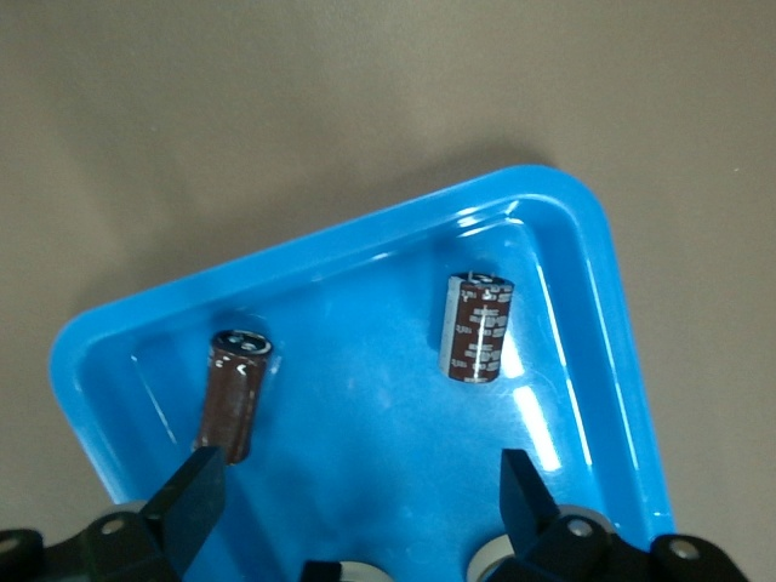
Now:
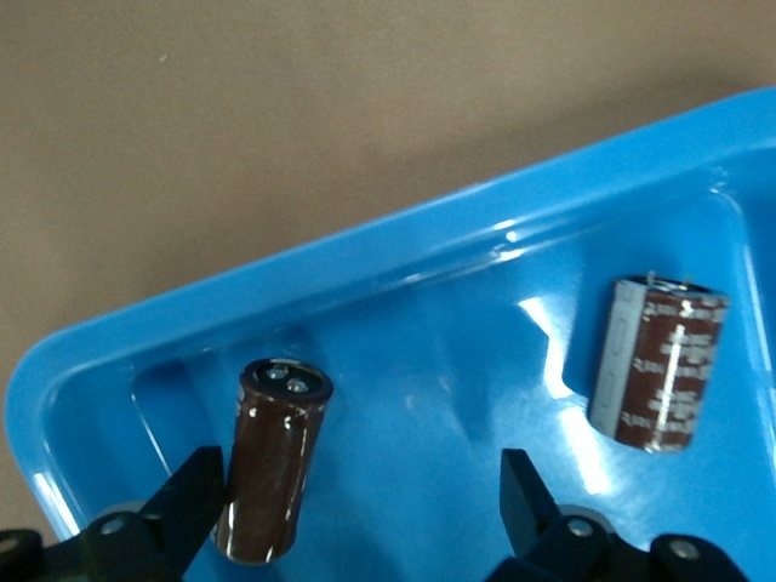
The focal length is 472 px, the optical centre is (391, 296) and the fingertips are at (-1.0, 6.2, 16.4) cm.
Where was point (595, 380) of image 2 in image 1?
[441, 339]
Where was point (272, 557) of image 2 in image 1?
[234, 463]
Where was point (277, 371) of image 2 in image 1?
[235, 338]
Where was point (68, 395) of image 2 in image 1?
[91, 354]
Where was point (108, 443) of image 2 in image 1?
[116, 388]
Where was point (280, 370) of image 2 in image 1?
[237, 337]
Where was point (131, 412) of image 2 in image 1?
[131, 367]
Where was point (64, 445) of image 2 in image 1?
[89, 387]
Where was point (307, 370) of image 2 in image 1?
[255, 337]
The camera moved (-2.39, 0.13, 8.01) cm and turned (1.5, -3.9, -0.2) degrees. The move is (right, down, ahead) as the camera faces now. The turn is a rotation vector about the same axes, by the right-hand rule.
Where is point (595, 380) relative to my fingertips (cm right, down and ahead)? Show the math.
Match in image 1: (441, 339)
Lens distortion: small
Corrected for the turn = (441, 339) rotated by (-1.5, 3.9, 0.2) degrees = (474, 352)
Parallax in x = 474 - 595 = -121 px
Pixels from centre = 474 - 391 = 83 px
Depth = (focal length × move right - pixels from centre × move ahead) / parallax = (472 × (-2.39) - 83 × 8.01) / (-121) = (-1128.08 - 664.83) / (-121) = -1792.91 / (-121) = 14.8 cm
Right of the camera = (x - centre x) × depth / focal length = (595 - 391) × 14.8 / 472 = 6.4 cm
Down from the camera = (y - centre y) × depth / focal length = (380 - 296) × 14.8 / 472 = 2.6 cm
From the fingertips = (right, down, depth) - fingertips = (6.4, 2.6, 14.8) - (-1.0, 6.2, 16.4) = (7.4, -3.6, -1.6) cm
Between the fingers? no
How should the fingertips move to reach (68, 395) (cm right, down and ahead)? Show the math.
Match in image 1: (91, 354)
Lens distortion: small
Corrected for the turn = (91, 354) rotated by (-1.5, 3.9, 0.2) degrees = (133, 363)
Parallax in x = 133 - 68 = 65 px
Pixels from centre = 133 - 391 = -258 px
Depth = (focal length × move right - pixels from centre × move ahead) / parallax = (472 × (-2.39) - (-258) × 8.01) / 65 = (-1128.08 - (-2066.58)) / 65 = 938.5 / 65 = 14.4 cm
Right of the camera ≈ -10.0 cm
Down from the camera ≈ 3.1 cm
From the fingertips = (right, down, depth) - fingertips = (-10.0, 3.1, 14.4) - (-1.0, 6.2, 16.4) = (-9.0, -3.1, -2.0) cm
Between the fingers? no
